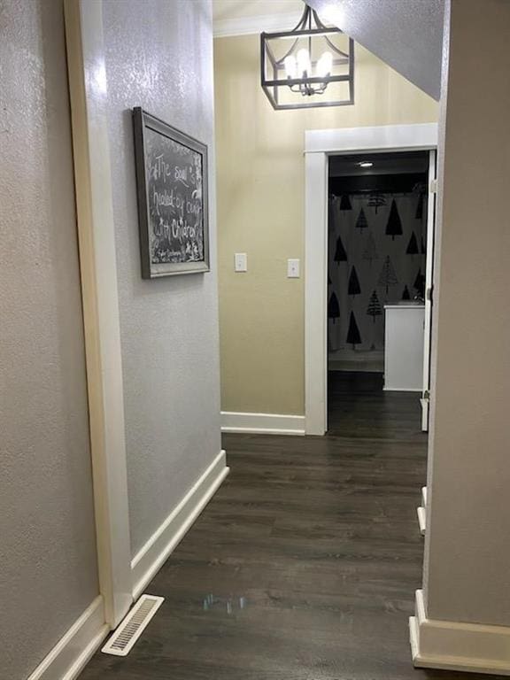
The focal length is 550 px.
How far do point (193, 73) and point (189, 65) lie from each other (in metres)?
0.05

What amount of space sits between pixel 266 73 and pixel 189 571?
257cm

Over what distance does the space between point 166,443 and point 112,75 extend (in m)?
1.40

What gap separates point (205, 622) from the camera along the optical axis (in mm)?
1855

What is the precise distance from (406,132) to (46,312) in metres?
2.70

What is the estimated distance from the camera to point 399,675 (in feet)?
5.27

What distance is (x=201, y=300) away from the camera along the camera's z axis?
8.89 ft

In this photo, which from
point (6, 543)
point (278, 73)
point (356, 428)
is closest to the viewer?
point (6, 543)

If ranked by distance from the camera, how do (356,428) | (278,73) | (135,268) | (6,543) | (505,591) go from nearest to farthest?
1. (6,543)
2. (505,591)
3. (135,268)
4. (278,73)
5. (356,428)

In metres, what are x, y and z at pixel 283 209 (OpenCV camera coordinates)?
(0.19, -0.86, 3.60)

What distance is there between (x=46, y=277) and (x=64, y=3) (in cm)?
76

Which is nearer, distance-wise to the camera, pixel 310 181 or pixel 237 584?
pixel 237 584

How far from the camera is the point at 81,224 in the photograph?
161cm

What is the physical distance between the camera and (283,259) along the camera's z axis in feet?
12.0

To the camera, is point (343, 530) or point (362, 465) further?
point (362, 465)

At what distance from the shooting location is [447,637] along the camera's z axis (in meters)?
1.63

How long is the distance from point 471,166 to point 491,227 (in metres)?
0.17

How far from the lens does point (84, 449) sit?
1.68 metres

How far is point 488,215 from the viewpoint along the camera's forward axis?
4.74ft

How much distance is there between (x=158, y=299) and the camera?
2.22 m

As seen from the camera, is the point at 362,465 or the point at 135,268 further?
the point at 362,465

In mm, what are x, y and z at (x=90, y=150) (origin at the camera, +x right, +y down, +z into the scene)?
(-481, -556, 1606)

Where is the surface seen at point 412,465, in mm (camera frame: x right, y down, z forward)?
(914, 729, 3193)
